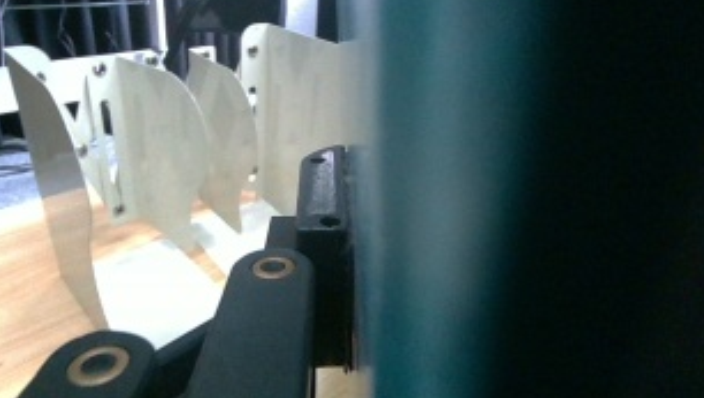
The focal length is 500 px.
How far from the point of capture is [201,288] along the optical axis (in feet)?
1.216

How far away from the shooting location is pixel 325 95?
382 mm

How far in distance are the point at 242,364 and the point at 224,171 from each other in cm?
35.0

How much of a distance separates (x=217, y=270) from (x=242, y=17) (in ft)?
2.879

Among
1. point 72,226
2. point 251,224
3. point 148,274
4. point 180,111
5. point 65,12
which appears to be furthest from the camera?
point 65,12

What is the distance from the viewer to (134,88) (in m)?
0.354

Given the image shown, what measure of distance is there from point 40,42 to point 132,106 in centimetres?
179.9

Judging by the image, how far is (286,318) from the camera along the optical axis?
0.067m

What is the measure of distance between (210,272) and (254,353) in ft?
1.132

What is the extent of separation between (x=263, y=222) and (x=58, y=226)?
7.10 inches

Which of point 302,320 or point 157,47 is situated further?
point 157,47

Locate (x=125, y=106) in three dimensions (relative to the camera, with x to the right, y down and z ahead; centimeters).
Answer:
(-17.1, -6.9, 36.3)

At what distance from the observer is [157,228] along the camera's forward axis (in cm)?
39.9

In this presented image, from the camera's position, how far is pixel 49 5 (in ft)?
5.660

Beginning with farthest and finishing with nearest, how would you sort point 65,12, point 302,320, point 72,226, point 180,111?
point 65,12 → point 180,111 → point 72,226 → point 302,320

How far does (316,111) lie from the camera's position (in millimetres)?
395

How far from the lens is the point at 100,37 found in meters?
1.931

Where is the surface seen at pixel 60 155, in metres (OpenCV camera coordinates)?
(-0.149, -0.022, 0.246)

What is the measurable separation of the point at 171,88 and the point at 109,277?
6.05 inches

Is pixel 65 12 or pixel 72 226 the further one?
pixel 65 12

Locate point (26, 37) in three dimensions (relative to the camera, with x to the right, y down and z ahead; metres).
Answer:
(-1.194, -0.589, 1.729)

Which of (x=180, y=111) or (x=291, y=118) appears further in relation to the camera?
(x=291, y=118)

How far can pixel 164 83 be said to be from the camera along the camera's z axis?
1.074 feet
